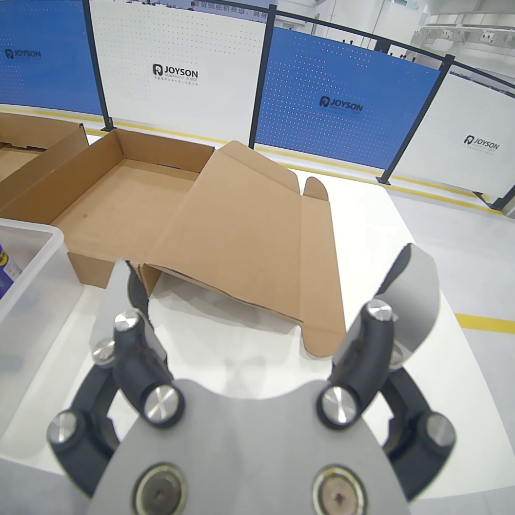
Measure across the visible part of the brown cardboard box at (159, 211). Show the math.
Real size ≈ 48.1 cm
Edges: (44, 176), (337, 267)
Size in pixels = sqrt((337 - 44)^2 + (267 - 176)^2) = 307 px
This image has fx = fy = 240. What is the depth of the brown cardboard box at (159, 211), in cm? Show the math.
Depth = focal length * real size / size in pixels = 240 * 48.1 / 307 = 37.6 cm
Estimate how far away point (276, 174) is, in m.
0.499
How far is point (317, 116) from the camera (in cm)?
213.2
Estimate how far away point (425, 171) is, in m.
2.326
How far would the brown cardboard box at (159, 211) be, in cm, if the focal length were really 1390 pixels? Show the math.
Depth = focal length * real size / size in pixels = 1390 * 48.1 / 307 = 217.8 cm
